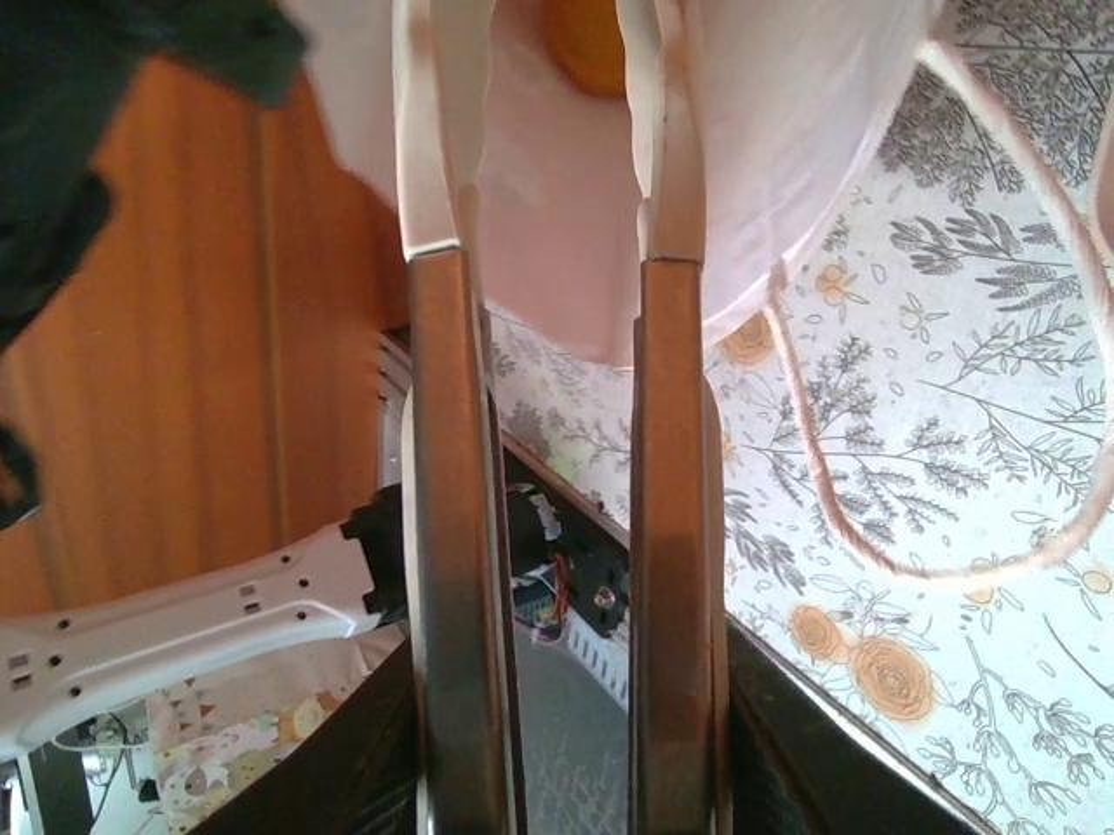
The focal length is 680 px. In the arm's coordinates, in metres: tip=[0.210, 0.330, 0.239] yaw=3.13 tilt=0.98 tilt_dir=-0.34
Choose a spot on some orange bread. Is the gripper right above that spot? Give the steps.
Orange bread: pixel (583, 44)
Going straight down, the gripper lands: right of the image
Offset right in the image ≈ -0.181 m
Offset up in the image ≈ 0.154 m
Image right, in the arm's axes = (cos(yaw), sin(yaw)) = (cos(3.13), sin(3.13)) = (-1.000, 0.012)
Image up, in the arm's axes = (-sin(yaw), cos(yaw)) = (-0.012, -1.000)
Move = offset right × image right + offset up × image up = -0.181 × (-1.000, 0.012) + 0.154 × (-0.012, -1.000) = (0.179, -0.156) m
New position = tip + move = (0.210, 0.330) + (0.179, -0.156) = (0.389, 0.174) m
Length of the move = √(0.179² + (-0.156)²) = 0.237 m
Lined up (within 0.02 m)? 0.237 ≥ 0.02, so no
